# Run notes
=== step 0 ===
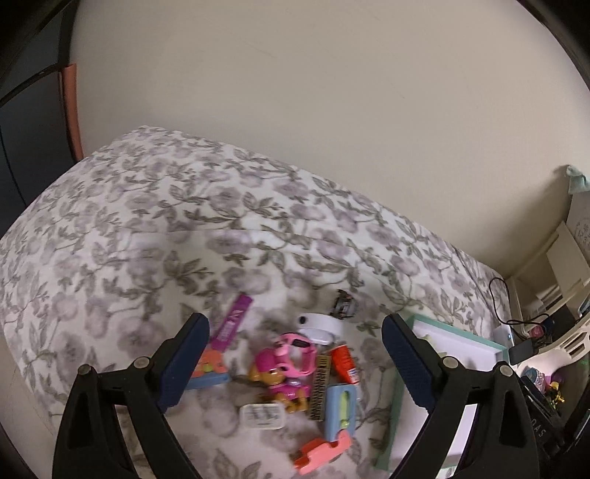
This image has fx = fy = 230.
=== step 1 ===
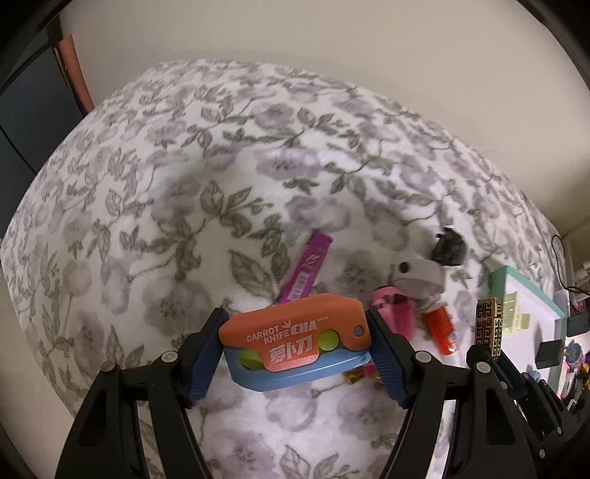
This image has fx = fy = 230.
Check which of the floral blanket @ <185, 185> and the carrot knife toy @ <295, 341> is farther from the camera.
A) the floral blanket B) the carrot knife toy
A) the floral blanket
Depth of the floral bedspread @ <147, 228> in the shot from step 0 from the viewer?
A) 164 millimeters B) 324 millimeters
B) 324 millimeters
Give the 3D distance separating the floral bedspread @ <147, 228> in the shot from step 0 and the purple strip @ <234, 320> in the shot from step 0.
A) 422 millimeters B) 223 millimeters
B) 223 millimeters
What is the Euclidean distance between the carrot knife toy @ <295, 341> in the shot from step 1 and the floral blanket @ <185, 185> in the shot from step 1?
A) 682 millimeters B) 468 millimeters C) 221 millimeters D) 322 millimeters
C) 221 millimeters
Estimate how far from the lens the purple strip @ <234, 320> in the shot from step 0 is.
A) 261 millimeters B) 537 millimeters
A) 261 millimeters
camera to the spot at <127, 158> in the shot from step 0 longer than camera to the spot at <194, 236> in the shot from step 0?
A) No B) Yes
B) Yes
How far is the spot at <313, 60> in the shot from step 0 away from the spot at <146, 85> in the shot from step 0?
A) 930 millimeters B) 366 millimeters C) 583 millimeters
C) 583 millimeters
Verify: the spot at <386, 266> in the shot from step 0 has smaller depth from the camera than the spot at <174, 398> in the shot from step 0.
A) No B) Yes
A) No
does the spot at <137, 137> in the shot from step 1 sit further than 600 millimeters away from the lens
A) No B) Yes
A) No
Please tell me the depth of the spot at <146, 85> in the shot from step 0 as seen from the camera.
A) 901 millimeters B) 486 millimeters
B) 486 millimeters
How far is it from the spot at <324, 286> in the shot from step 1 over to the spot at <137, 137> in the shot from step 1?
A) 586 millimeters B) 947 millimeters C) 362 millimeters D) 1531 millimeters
C) 362 millimeters
